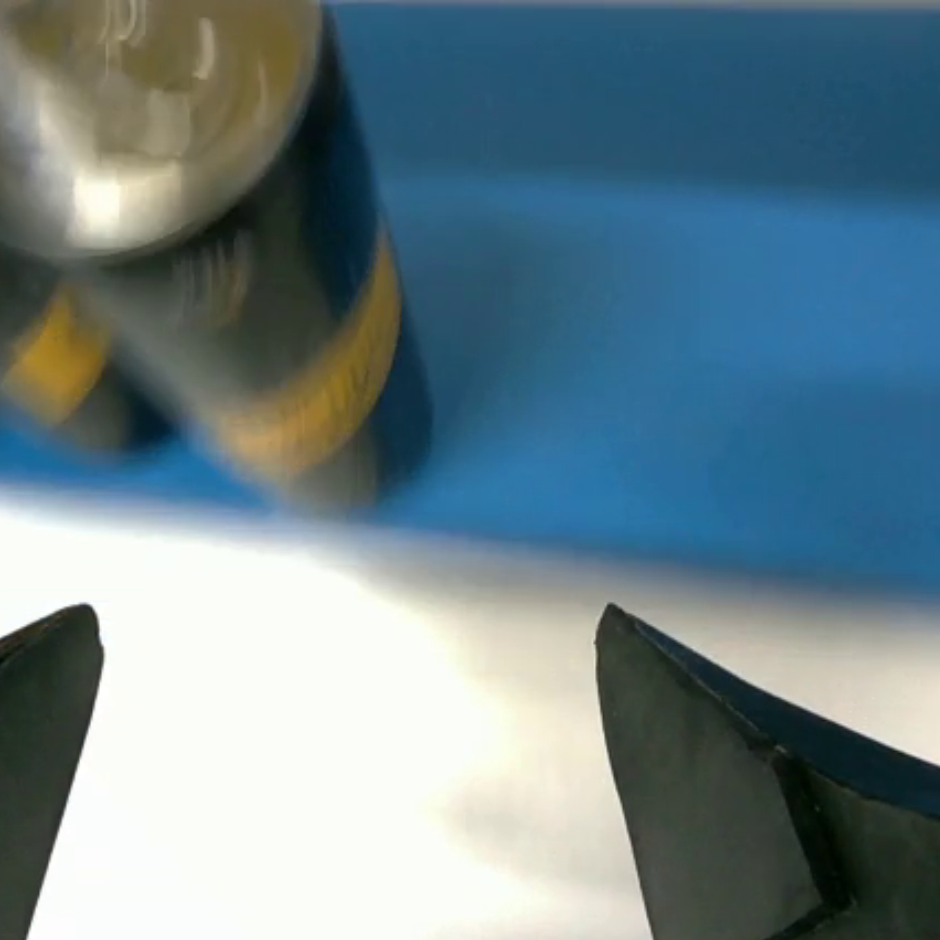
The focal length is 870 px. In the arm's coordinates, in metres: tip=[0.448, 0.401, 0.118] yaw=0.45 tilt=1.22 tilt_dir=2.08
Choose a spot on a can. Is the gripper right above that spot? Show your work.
Can: pixel (168, 148)
Going straight down, the gripper lands at: (415, 707)
Offset right in the picture ≈ -0.014 m
Offset up in the picture ≈ 0.056 m
Picture right, in the arm's axes = (cos(yaw), sin(yaw)) = (cos(0.45), sin(0.45)) = (0.900, 0.435)
Picture up, in the arm's axes = (-sin(yaw), cos(yaw)) = (-0.435, 0.900)
Move = offset right × picture right + offset up × picture up = -0.014 × (0.900, 0.435) + 0.056 × (-0.435, 0.900) = (-0.037, 0.044) m
Goal = tip + move = (0.448, 0.401) + (-0.037, 0.044) = (0.411, 0.445) m
Length of the move = √((-0.037)² + 0.044²) = 0.057 m
Lined up (within 0.02 m)? 0.057 ≥ 0.02, so no
